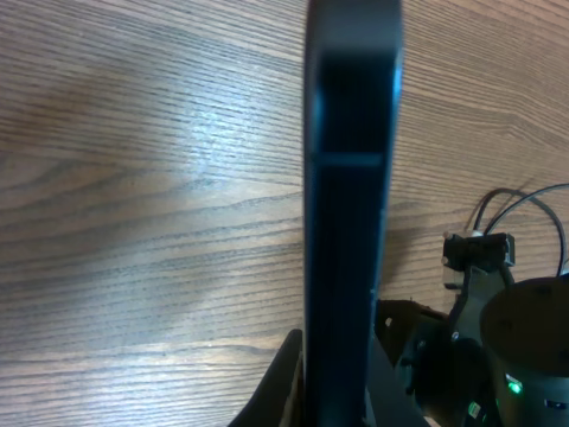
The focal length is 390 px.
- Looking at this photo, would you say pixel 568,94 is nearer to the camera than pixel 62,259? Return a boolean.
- False
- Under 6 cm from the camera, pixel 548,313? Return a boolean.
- False
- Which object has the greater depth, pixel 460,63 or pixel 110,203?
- Pixel 460,63
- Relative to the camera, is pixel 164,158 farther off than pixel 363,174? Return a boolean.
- True
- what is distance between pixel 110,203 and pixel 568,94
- Roughly 47 cm
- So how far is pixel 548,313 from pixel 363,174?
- Roughly 15 cm
